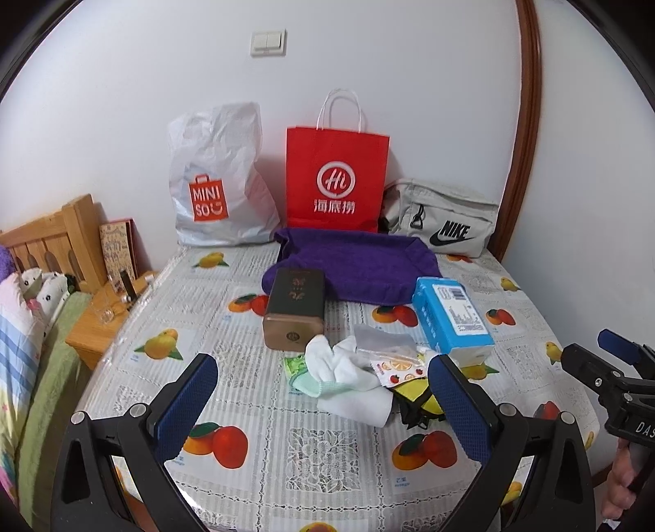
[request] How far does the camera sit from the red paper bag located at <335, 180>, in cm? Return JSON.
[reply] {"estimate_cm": 52.9}
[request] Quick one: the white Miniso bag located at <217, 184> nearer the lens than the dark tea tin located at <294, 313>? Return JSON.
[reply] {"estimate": false}
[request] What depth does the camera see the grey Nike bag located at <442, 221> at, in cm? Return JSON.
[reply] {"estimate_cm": 56.8}
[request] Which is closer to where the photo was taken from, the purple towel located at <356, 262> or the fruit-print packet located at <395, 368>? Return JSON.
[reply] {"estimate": "fruit-print packet"}
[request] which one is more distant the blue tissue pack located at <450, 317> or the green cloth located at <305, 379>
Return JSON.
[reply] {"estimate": "blue tissue pack"}
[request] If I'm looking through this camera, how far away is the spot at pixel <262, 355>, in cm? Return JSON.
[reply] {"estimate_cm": 33.5}
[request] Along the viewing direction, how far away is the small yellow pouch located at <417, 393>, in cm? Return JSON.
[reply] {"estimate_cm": 25.6}
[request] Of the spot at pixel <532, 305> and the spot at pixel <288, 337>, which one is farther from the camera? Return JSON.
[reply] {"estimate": "spot at pixel <532, 305>"}
